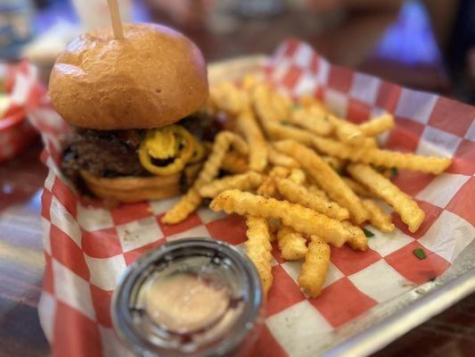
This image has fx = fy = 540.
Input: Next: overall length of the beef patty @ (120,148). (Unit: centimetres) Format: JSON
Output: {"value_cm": 10.9}
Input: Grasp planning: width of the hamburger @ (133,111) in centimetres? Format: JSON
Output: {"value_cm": 11.4}
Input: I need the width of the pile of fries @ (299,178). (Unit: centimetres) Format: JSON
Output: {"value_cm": 14.9}
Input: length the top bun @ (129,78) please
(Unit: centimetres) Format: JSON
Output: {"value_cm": 10.0}
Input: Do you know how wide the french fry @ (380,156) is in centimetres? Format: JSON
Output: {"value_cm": 1.0}
